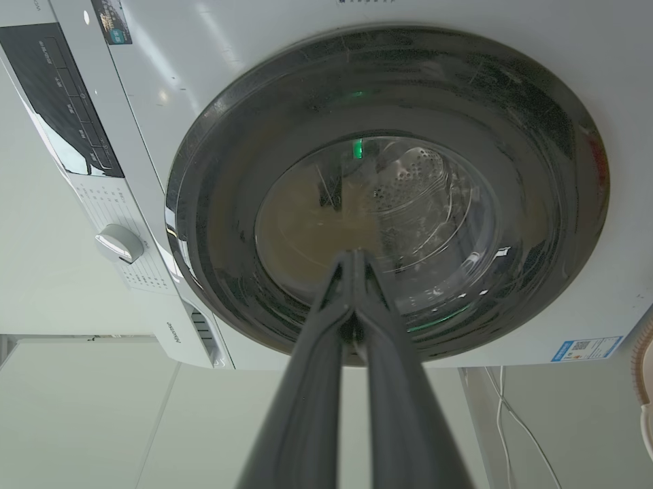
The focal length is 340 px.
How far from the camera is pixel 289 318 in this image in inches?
19.71

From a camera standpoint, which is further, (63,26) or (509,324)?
(509,324)

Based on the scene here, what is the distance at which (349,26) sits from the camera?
285 mm

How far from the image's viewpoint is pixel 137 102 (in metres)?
0.358

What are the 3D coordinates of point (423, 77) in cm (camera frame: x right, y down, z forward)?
(7.8, -13.6, 26.6)

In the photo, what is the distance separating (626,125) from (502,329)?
0.995ft

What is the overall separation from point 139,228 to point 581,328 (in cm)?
71.0

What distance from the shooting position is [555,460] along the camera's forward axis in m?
0.830

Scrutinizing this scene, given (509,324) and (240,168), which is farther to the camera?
(509,324)

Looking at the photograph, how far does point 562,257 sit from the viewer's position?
392 millimetres

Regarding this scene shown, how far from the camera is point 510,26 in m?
0.279

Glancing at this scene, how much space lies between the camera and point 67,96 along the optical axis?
37.0cm

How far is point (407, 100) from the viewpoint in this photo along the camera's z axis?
0.924ft

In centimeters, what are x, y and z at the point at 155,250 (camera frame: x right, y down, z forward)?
(-23.8, 0.9, 48.2)

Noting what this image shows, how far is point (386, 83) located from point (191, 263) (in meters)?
0.298

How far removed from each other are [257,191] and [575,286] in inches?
18.81

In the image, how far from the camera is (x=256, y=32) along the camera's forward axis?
294mm

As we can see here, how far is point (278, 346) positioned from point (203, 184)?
0.922ft

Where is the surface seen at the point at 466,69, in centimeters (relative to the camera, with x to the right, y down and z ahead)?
(11.2, -14.0, 25.8)

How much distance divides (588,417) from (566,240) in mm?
597
